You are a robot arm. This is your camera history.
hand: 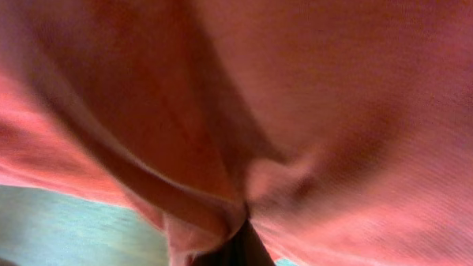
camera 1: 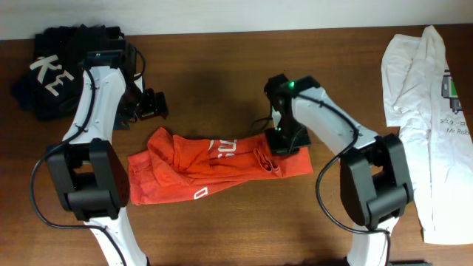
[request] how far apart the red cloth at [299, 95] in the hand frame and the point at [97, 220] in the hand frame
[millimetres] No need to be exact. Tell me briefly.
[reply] It's about 147 millimetres.
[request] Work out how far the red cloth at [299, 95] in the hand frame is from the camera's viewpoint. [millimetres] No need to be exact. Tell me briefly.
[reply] Maybe 77 millimetres.
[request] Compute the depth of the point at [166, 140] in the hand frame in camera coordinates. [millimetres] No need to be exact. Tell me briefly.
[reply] 96 millimetres.
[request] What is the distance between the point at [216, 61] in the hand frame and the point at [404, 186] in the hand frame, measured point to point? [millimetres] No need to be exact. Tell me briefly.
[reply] Close to 72 millimetres.
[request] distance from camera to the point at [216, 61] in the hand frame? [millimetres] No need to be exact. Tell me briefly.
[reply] Its depth is about 76 millimetres.
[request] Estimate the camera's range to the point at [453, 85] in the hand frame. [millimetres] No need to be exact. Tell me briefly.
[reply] It's 66 millimetres away.
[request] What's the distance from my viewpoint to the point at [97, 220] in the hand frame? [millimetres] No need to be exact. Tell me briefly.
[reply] I'd estimate 157 millimetres.
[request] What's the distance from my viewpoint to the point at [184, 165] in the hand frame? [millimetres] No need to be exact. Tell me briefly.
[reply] Approximately 99 millimetres.
